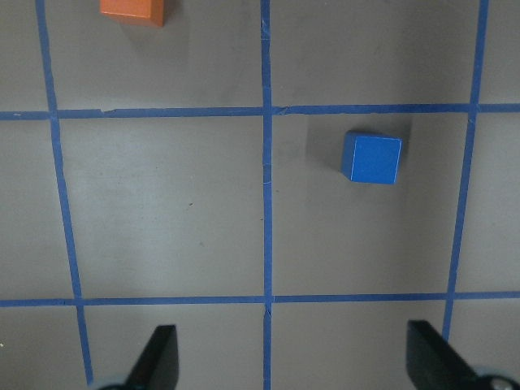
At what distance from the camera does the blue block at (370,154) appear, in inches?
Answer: 15.7 inches
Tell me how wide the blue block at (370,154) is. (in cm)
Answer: 6.0 centimeters
